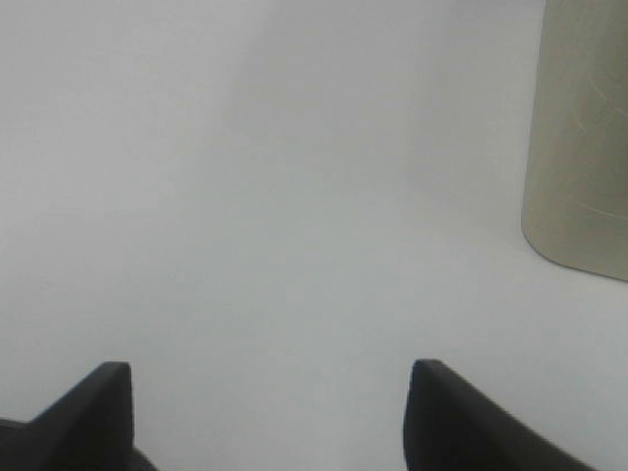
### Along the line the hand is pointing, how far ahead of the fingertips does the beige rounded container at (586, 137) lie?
20.1 centimetres

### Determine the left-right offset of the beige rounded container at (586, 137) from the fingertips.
right by 17.2 centimetres

